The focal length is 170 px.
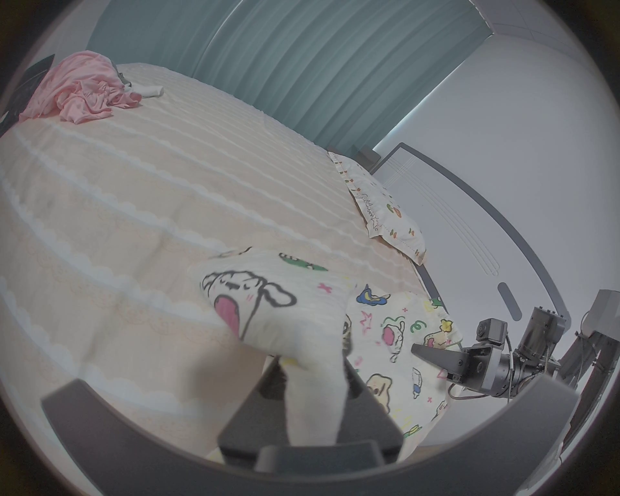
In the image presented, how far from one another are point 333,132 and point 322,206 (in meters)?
1.320

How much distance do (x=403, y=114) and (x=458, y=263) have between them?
141.4 cm

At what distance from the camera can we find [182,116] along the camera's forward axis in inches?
11.49

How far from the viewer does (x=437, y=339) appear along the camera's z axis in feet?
0.510

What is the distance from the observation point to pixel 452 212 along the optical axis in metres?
0.646

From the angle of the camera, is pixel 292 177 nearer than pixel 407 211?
Yes

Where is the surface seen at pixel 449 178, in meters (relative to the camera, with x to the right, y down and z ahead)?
(0.767, -0.383, 0.705)

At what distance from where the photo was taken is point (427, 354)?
0.146m

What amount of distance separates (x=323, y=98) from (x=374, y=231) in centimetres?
127.4

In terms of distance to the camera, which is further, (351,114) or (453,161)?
(351,114)

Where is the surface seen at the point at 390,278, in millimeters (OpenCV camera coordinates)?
(219, 81, 417)

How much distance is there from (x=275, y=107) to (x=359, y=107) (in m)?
0.710

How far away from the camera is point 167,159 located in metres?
0.192

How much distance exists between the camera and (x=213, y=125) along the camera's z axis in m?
0.354

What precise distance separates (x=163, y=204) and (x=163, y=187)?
1.29 inches

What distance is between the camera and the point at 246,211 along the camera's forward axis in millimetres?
238

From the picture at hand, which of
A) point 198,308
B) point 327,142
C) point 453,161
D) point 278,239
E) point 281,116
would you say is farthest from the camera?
point 327,142

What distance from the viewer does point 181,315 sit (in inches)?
4.44

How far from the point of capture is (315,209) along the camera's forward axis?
38.6cm

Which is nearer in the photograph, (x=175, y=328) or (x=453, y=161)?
(x=175, y=328)

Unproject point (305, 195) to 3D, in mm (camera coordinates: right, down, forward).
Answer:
(-8, -129, 400)

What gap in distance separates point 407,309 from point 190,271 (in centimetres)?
25.2

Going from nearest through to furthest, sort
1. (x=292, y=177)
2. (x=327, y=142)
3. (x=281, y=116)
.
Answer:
(x=292, y=177) < (x=281, y=116) < (x=327, y=142)
